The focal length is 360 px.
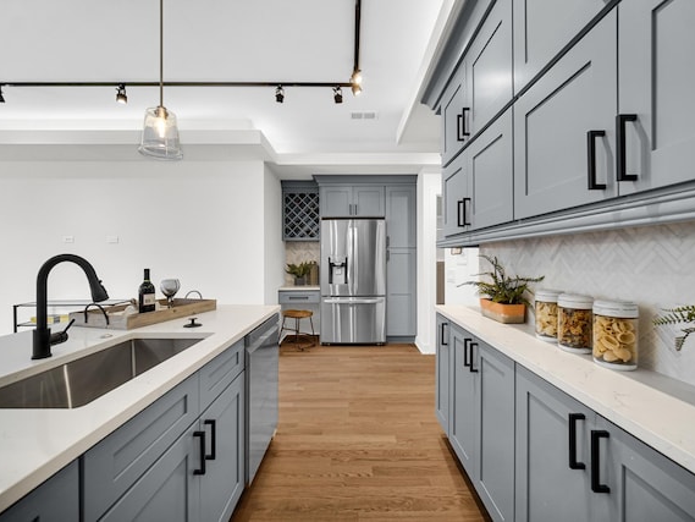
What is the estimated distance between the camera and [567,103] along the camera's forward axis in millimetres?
1093

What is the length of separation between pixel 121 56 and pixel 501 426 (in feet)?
12.0

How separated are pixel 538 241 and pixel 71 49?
3.63m

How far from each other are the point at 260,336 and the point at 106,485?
1.30 meters

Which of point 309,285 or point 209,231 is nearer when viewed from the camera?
point 209,231

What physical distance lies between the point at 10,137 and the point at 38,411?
4488mm

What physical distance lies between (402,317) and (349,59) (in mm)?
3439

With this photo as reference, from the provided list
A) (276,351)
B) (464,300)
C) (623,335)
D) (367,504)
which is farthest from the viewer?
(464,300)

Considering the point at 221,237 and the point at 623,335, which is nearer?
the point at 623,335

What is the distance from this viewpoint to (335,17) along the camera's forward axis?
2.42 meters

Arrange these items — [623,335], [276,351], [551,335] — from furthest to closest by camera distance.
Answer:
[276,351] > [551,335] > [623,335]

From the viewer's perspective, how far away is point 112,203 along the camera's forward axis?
4479 millimetres

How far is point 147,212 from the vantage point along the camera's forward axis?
449 centimetres

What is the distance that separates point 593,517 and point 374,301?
13.6 feet

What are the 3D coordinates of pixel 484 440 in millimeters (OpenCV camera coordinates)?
(637, 834, 1634)

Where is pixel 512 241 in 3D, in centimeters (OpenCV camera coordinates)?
(104, -12, 220)

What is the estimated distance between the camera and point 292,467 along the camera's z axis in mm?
2180

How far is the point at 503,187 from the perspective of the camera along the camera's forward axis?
1566 mm

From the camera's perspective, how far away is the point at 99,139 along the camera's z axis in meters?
3.88

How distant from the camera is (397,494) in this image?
192cm

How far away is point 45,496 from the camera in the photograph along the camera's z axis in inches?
24.5

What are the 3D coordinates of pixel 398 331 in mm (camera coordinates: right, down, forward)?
(755, 1036, 5180)

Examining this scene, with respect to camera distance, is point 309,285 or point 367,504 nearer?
point 367,504
